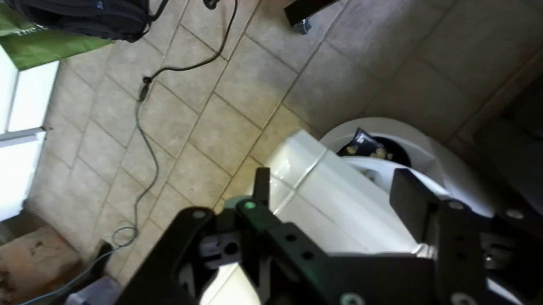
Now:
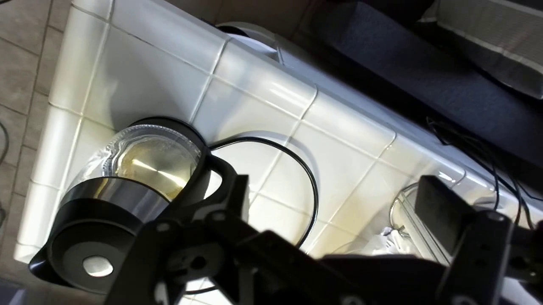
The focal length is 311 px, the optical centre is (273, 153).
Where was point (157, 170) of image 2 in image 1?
out of view
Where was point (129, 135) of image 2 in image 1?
out of view
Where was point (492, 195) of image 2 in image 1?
out of view
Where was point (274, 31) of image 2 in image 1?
[427, 132]
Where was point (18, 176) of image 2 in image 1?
[155, 206]
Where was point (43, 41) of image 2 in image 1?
[207, 104]
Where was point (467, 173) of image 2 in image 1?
out of view
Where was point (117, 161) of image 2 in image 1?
out of view
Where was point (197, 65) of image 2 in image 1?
hidden
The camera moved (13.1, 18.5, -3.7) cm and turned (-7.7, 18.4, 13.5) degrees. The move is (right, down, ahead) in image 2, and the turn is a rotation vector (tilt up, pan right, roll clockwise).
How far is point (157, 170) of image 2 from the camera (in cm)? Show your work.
Match in image 1: out of view, so can't triangulate
Estimated depth: about 47.7 cm
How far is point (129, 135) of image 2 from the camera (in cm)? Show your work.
Match in image 1: out of view, so can't triangulate
Estimated depth: about 44.5 cm
